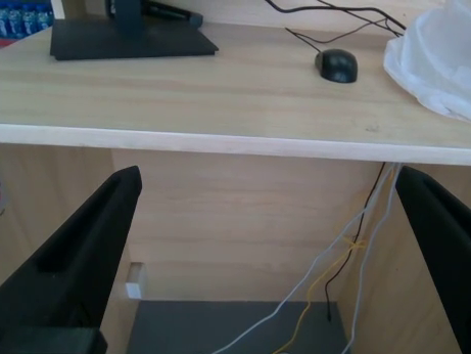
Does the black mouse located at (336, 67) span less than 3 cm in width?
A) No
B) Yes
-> A)
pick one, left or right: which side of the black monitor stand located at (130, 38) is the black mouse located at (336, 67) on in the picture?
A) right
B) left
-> A)
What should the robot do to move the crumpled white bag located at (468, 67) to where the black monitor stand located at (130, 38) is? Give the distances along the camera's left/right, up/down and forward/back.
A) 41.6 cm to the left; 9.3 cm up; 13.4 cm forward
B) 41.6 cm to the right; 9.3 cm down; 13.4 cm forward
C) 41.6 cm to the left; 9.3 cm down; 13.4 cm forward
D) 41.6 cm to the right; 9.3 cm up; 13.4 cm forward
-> A)
